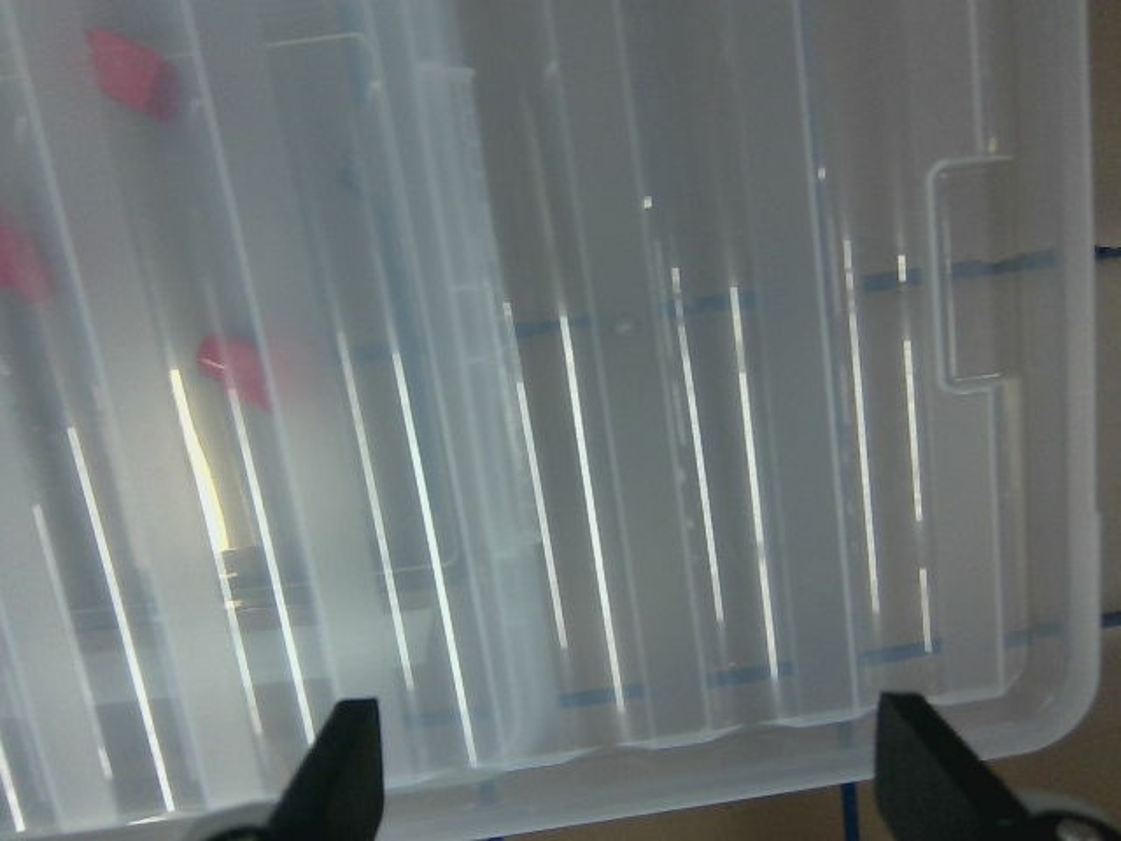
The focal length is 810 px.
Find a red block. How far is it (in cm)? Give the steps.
Position in the image: (133, 74)
Endpoints: (91, 56), (174, 93)
Span in the image = √((174 − 91)² + (93 − 56)²) = 91 px
True span ≈ 3.1 cm
Distance from the camera = focal length × true span ÷ span in the image = 810 × 3.1 ÷ 91 = 27.6 cm
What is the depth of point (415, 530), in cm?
32.0
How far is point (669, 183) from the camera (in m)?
0.298
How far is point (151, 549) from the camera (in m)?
0.316
